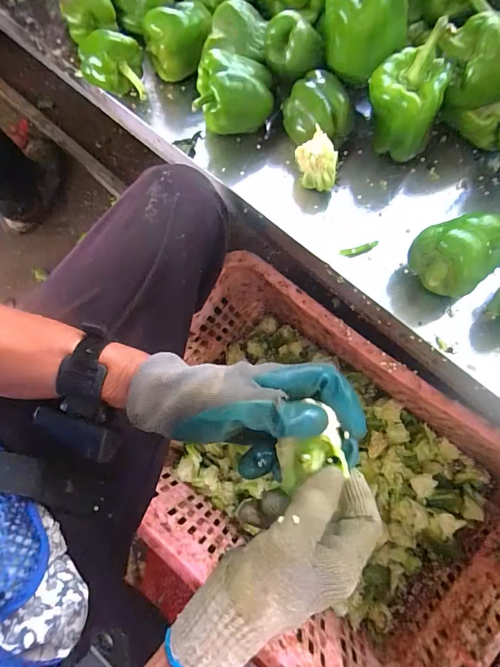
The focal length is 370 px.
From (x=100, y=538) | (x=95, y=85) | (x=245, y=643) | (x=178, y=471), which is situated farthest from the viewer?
(x=178, y=471)

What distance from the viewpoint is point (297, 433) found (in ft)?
0.823

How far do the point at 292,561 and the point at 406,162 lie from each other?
1.393 feet

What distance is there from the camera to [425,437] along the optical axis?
59.4 centimetres

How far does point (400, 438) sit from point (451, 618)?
0.750ft

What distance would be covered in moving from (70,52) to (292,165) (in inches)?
13.66

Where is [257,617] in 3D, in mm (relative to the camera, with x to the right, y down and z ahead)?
(4, 169, 221)

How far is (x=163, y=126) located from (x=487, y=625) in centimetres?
70.6

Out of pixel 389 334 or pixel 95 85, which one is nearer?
pixel 389 334

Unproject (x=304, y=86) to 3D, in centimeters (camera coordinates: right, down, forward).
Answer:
(5.9, -26.9, 40.5)

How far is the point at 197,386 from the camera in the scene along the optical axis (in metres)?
0.269

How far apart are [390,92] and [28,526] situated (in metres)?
0.502

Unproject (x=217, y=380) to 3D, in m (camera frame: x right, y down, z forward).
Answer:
(-0.024, 0.034, 0.269)

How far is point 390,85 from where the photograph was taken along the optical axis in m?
0.363

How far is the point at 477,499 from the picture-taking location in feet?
1.868

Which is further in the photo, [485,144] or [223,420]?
[485,144]

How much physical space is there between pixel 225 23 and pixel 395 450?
0.607 metres

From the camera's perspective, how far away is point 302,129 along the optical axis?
1.382 ft

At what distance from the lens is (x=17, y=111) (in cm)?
90.6

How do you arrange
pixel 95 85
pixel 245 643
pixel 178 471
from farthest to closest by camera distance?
pixel 178 471 → pixel 95 85 → pixel 245 643

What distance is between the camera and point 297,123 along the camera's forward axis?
1.385ft

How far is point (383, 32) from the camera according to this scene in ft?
1.206

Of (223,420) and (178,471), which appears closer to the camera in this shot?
(223,420)
